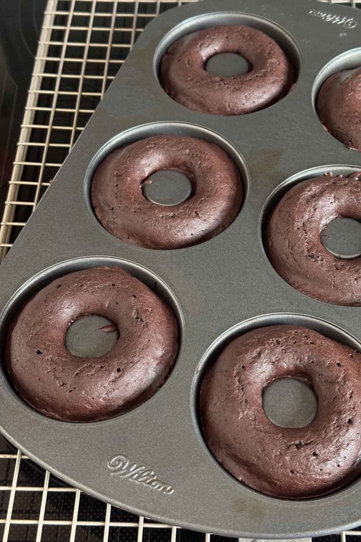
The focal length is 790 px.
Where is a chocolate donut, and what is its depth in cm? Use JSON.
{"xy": [97, 375], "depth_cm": 34.8}
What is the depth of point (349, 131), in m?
0.42
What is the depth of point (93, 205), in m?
0.41
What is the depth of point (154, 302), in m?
0.37
